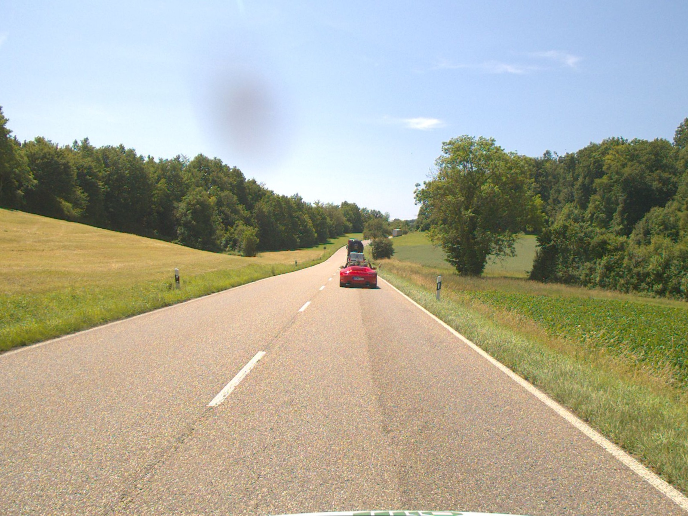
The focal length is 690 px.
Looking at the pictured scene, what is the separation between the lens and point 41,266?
85.2ft

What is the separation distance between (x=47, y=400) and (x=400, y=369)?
14.6 feet

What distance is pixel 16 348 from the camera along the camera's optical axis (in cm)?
1085

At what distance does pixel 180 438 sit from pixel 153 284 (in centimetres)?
2199

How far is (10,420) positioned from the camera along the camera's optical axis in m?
6.46

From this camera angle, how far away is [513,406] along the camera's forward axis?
7.24 m

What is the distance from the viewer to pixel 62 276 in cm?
2286

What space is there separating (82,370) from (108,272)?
2119 centimetres

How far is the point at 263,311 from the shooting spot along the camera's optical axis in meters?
19.0

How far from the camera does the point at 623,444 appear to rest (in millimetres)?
5783

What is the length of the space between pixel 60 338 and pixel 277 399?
634 cm

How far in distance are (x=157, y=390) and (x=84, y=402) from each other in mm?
859

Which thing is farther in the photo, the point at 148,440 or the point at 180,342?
the point at 180,342

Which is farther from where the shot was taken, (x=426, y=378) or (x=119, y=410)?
(x=426, y=378)

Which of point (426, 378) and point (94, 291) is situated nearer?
point (426, 378)

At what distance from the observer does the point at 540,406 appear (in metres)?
7.29

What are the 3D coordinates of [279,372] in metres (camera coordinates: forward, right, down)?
(9.24, -0.85, 1.44)

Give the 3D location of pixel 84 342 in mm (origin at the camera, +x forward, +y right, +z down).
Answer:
(11745, -4326, 1345)

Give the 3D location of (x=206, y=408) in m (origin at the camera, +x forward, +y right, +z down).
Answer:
(7.04, -1.38, 1.44)

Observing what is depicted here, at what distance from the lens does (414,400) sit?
24.3 ft

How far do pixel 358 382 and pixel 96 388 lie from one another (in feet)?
9.82

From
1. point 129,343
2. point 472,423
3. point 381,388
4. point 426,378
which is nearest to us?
point 472,423

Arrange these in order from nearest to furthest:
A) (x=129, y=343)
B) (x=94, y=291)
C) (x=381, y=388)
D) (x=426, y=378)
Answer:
(x=381, y=388), (x=426, y=378), (x=129, y=343), (x=94, y=291)
